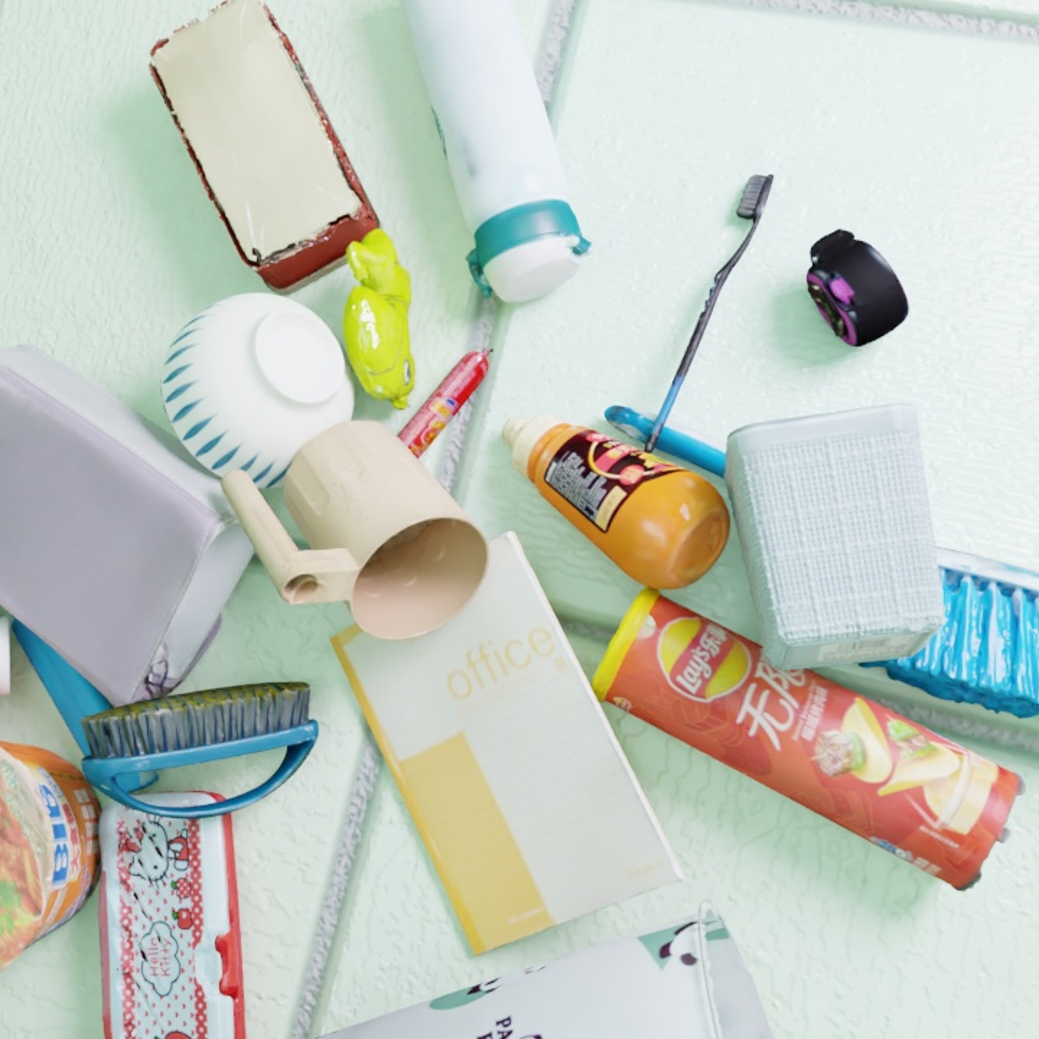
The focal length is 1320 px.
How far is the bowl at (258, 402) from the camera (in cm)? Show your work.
Opposite edges: (183, 445), (325, 322)
Physical span across the line of sight ≈ 11.0 cm
Span in the image = √((325 - 183)² + (445 - 322)²) = 188 px
Depth = focal length × physical span / span in the image = 1320 × 11.0 / 188 = 77.2 cm
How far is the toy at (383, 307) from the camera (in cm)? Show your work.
Opposite edges: (374, 228), (382, 400)
Physical span across the line of sight ≈ 10.3 cm
Span in the image = √((382 - 374)² + (400 - 228)²) = 172 px
Depth = focal length × physical span / span in the image = 1320 × 10.3 / 172 = 79.0 cm
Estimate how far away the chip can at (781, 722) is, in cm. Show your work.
Opposite edges: (611, 637), (1003, 837)
Physical span across the line of sight ≈ 23.7 cm
Span in the image = √((1003 - 611)² + (837 - 637)²) = 440 px
Depth = focal length × physical span / span in the image = 1320 × 23.7 / 440 = 71.1 cm
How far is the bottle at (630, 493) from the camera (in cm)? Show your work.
Opposite edges: (517, 418), (696, 581)
Physical span across the line of sight ≈ 13.7 cm
Span in the image = √((696 - 517)² + (581 - 418)²) = 242 px
Depth = focal length × physical span / span in the image = 1320 × 13.7 / 242 = 74.7 cm
